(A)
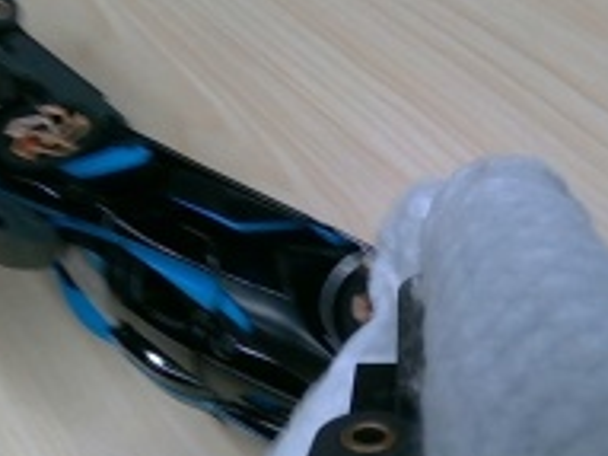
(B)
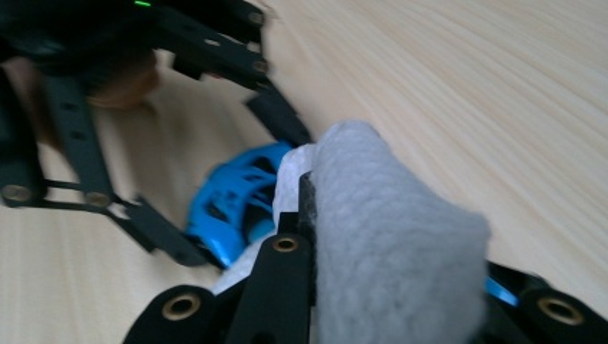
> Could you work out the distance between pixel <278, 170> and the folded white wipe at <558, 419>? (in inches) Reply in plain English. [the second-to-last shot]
The distance is about 7.2 in.
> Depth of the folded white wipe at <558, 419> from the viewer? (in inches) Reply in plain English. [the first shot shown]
Looks like 2.4 in.
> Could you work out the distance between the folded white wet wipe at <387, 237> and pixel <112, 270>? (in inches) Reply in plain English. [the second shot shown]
Somewhere around 5.6 in.
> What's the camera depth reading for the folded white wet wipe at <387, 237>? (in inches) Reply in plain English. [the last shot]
I'd say 2.6 in.
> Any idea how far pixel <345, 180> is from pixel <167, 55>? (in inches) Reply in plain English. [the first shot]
About 3.9 in apart.
